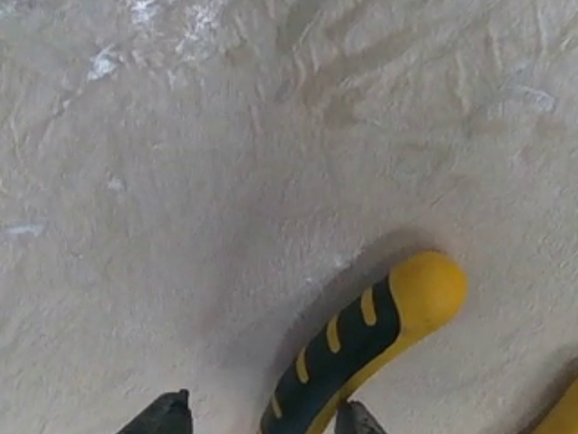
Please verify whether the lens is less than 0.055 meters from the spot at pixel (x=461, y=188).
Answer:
no
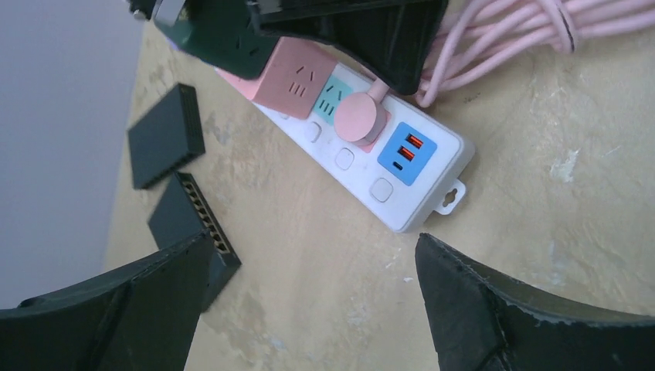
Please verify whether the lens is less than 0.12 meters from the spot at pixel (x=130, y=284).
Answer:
yes
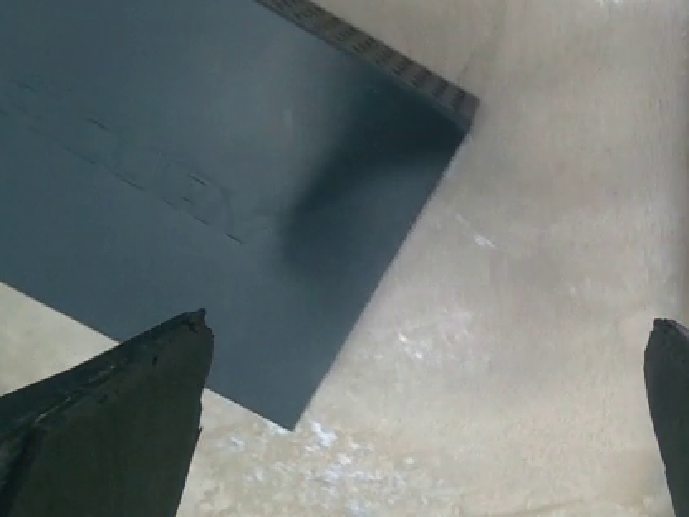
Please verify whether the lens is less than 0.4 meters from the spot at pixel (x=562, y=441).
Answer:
yes
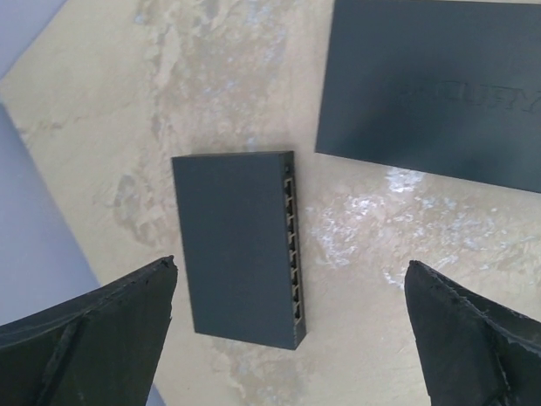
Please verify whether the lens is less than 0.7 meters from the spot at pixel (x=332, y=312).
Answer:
yes
